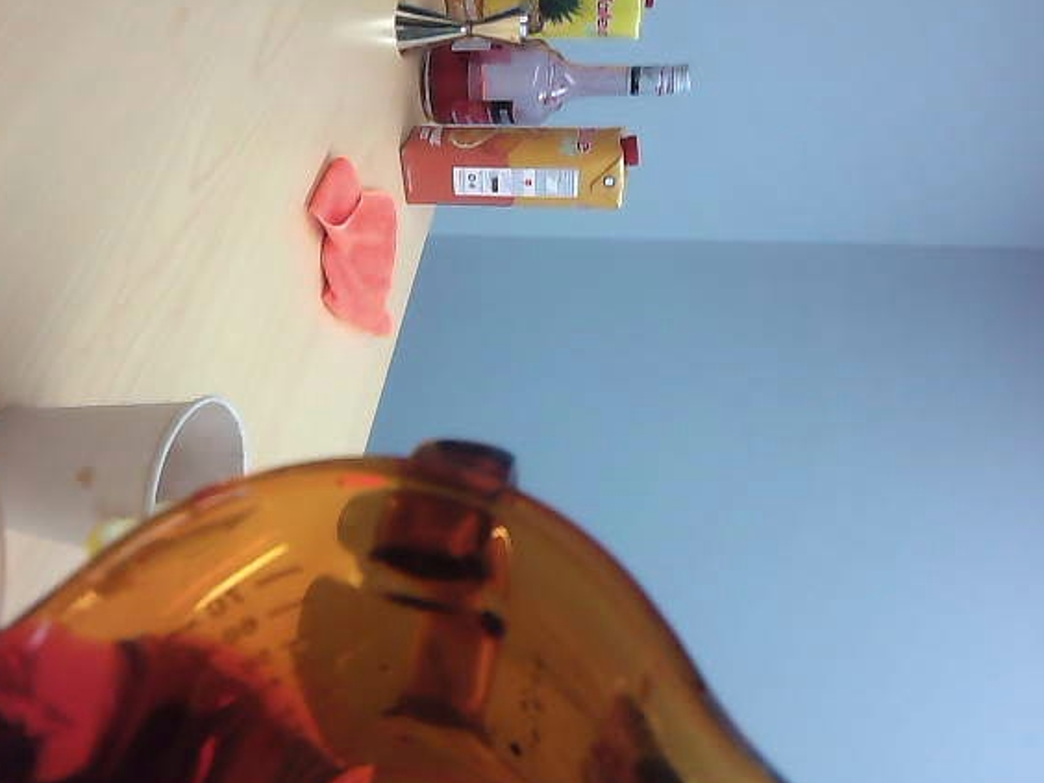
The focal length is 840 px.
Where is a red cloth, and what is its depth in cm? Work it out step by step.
Location: (360, 217)
Endpoints: (352, 165), (352, 323)
Apparent size = 323 - 165 = 158 px
Physical size ~ 13.5 cm
Depth = focal length * physical size / apparent size = 840 * 13.5 / 158 = 71.8 cm
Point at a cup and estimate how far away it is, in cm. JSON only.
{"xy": [74, 467], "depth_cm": 33.1}
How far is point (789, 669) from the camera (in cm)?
165.0
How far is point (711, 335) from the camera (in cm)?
221.7
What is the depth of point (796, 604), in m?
1.725
